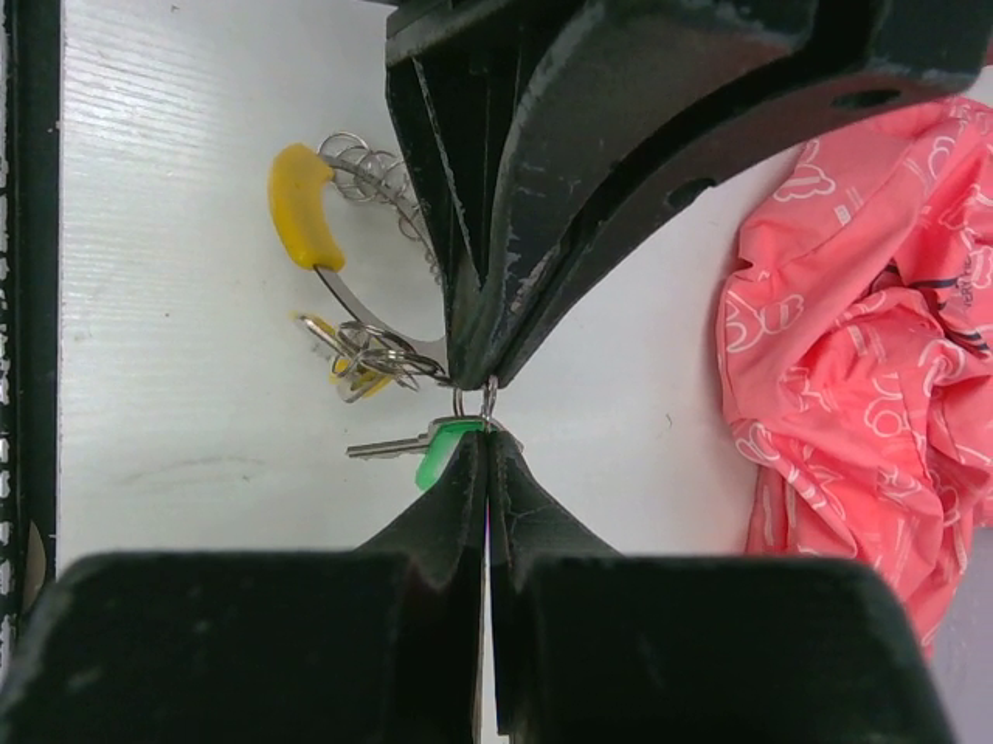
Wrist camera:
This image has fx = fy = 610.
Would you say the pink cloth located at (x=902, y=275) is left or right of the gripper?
Right.
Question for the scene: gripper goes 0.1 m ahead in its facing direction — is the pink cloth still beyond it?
Yep.
